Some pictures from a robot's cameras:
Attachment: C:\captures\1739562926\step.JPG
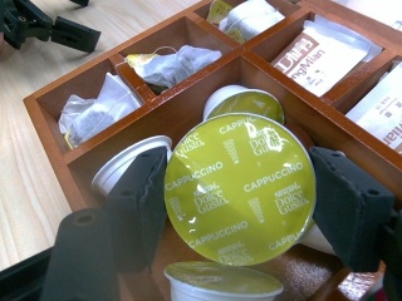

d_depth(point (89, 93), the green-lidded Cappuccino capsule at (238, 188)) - 110 mm
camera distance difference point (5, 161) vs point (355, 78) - 80 mm
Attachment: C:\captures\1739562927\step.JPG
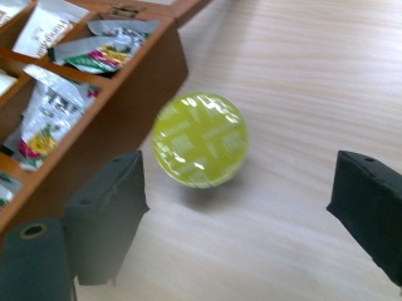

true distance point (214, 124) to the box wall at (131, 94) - 58 mm
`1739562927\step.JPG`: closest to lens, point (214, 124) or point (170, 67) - point (214, 124)
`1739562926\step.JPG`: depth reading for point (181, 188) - 89 mm
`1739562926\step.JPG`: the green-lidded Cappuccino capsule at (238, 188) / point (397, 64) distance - 133 mm
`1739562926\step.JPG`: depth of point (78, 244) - 58 mm
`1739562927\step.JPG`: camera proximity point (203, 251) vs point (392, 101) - point (203, 251)
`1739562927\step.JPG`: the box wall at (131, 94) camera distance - 171 mm
